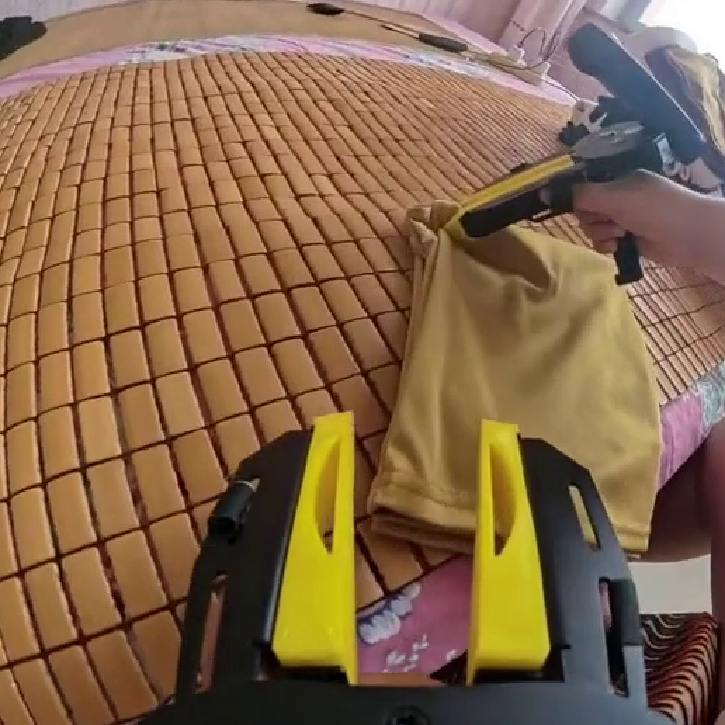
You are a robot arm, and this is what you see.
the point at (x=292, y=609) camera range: 6.4 cm
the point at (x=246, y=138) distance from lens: 43.6 cm
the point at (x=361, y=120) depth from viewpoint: 53.5 cm
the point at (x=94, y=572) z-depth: 16.4 cm
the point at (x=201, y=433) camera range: 22.4 cm
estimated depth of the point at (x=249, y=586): 6.9 cm
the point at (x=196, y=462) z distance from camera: 21.2 cm
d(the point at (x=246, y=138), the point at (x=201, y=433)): 37.7 cm
